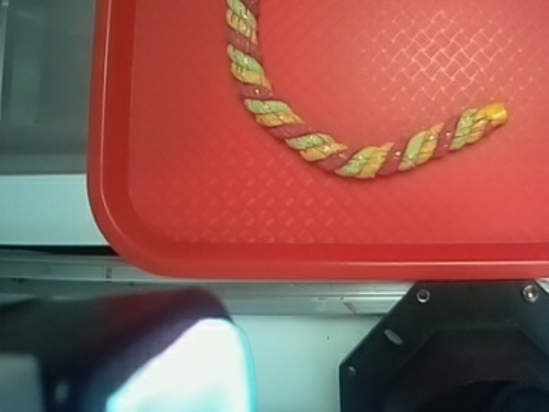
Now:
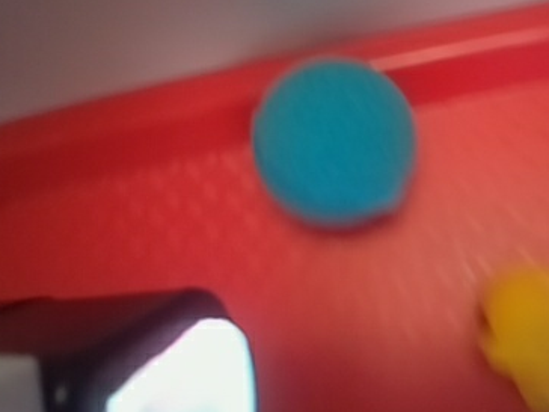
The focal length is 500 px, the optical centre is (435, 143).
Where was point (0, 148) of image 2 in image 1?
out of view
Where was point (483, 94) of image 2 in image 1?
out of view
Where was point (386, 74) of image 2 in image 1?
out of view
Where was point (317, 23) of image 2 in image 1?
out of view
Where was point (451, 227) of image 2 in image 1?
out of view
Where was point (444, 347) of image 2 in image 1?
out of view
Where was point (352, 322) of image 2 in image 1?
out of view
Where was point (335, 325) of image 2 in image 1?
out of view
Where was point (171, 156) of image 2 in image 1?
out of view
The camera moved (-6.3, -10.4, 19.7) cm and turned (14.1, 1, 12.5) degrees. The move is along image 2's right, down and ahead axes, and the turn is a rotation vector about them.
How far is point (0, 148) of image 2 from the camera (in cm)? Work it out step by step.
Same point in image 1: out of view, so can't triangulate
Estimated depth ~ 14.4 cm
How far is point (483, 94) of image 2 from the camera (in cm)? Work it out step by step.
Same point in image 1: out of view, so can't triangulate
Estimated depth ~ 15.3 cm
